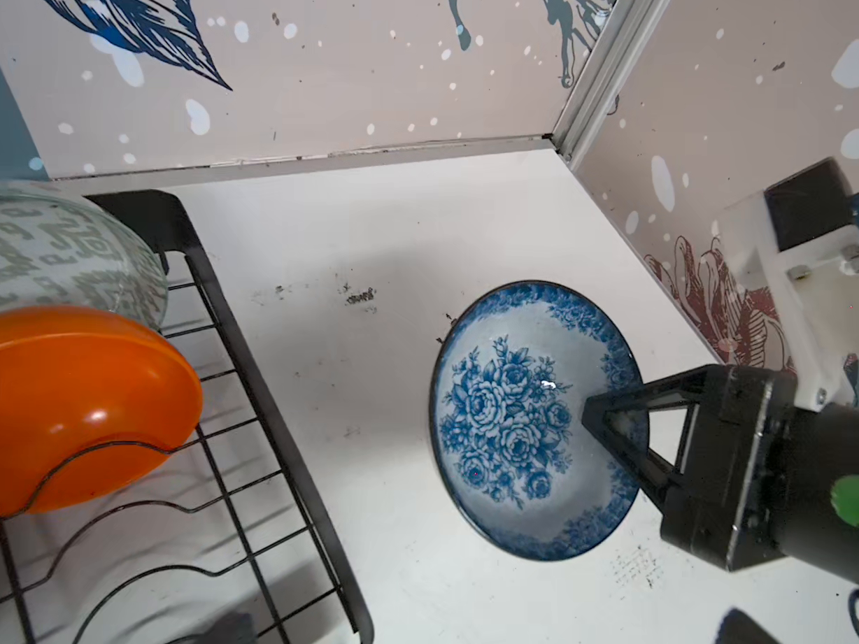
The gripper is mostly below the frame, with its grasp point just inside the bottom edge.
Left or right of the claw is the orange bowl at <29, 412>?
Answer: Left
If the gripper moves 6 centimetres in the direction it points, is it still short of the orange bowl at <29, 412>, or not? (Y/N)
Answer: Y
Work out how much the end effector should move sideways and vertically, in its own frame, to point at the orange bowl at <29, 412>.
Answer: Left by 20.9 centimetres / down by 3.0 centimetres
